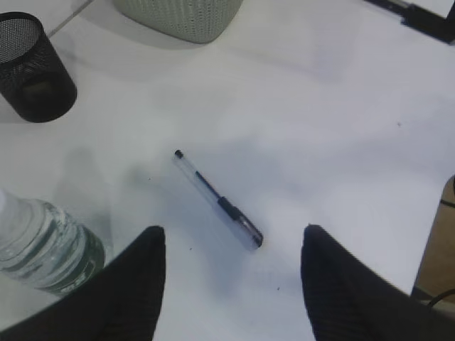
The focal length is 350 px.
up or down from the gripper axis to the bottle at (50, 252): down
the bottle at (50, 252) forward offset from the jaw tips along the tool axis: 109 millimeters
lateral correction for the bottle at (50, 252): left
